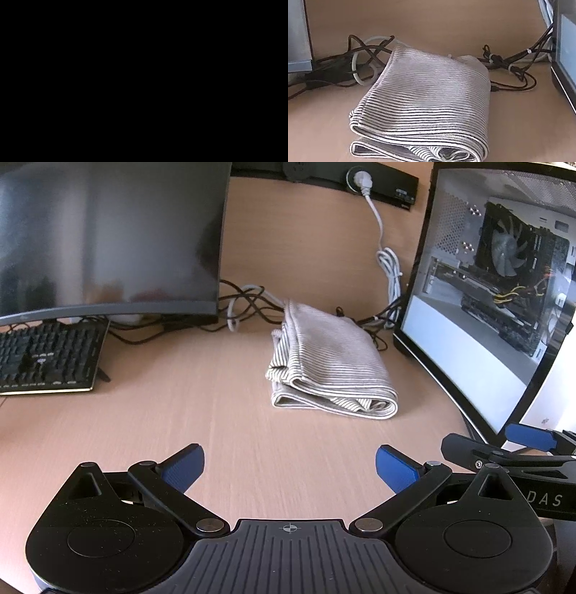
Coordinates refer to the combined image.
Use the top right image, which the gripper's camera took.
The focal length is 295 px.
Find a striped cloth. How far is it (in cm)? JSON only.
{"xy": [424, 103], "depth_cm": 35.6}
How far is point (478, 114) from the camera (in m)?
0.347
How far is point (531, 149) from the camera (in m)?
0.341
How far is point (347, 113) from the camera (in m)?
0.451
